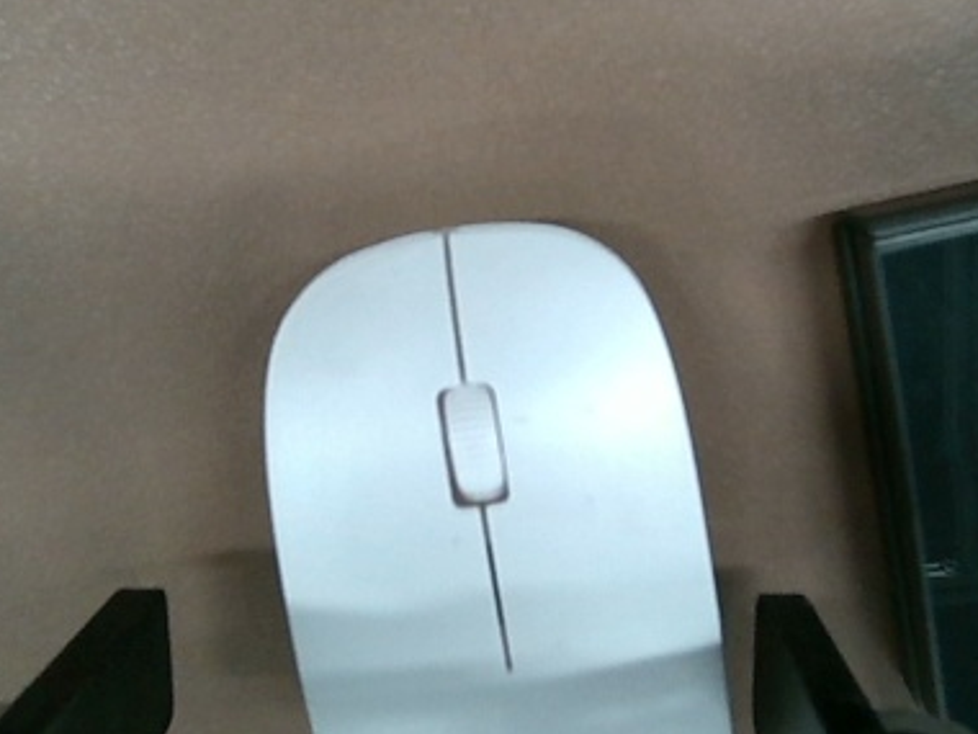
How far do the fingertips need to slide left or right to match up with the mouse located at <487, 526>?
right 0.6 centimeters

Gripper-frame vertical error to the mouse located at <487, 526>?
up 3.4 centimeters

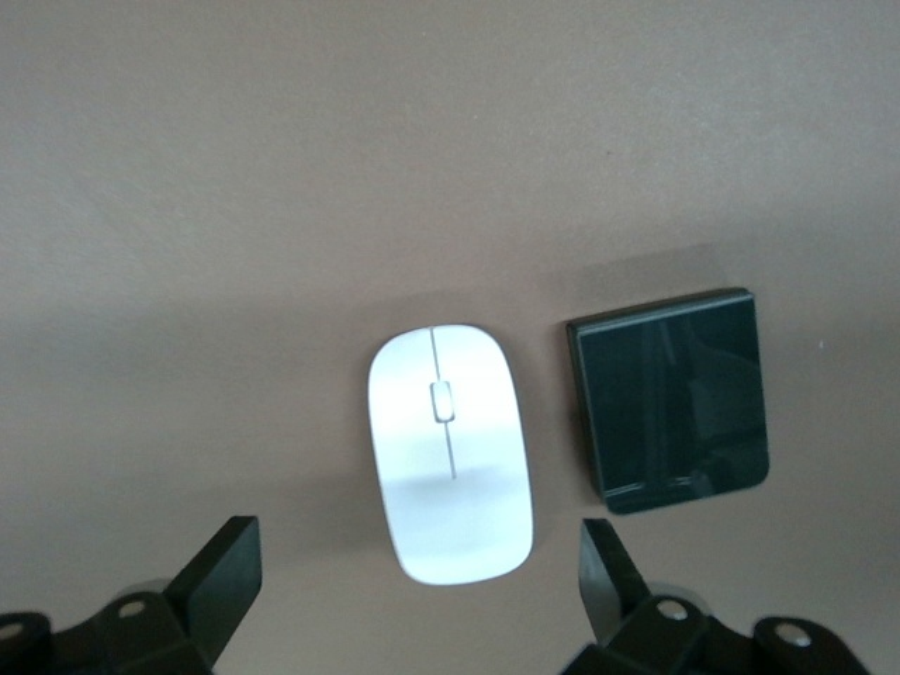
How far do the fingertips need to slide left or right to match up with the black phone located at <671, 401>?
right 9.7 centimeters

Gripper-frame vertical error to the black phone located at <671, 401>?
up 3.4 centimeters

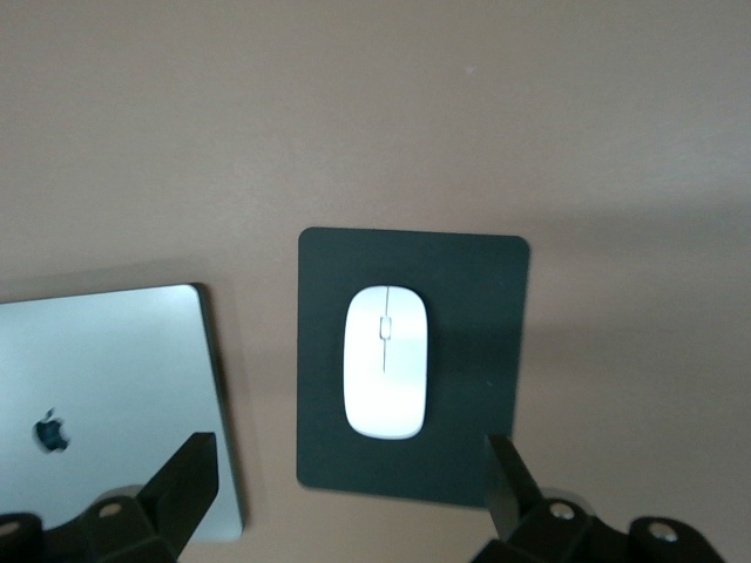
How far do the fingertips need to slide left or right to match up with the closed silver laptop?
left 20.6 centimeters

